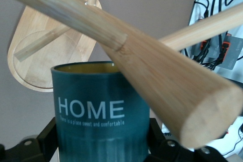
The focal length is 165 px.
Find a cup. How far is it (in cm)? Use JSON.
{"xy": [92, 91], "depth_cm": 9.6}
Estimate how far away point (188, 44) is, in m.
0.079
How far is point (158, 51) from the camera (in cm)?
6.4
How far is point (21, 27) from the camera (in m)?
0.270
